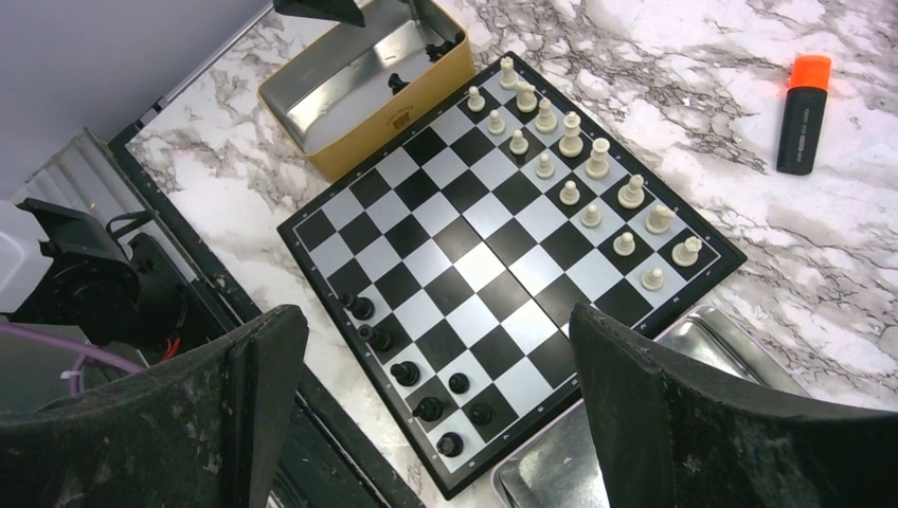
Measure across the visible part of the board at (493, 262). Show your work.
Physical size ≈ 28.0 cm
Edges: (361, 364), (632, 157)
Apparent size = √((632 - 361)² + (364 - 157)²) = 341 px
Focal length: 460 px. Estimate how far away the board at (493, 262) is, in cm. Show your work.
Depth = focal length × physical size / apparent size = 460 × 28.0 / 341 = 37.8 cm
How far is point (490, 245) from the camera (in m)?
0.380
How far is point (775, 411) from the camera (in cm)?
6.2
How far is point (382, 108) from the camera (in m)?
0.410
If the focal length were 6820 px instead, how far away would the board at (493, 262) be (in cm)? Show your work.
Depth = focal length × physical size / apparent size = 6820 × 28.0 / 341 = 560.0 cm
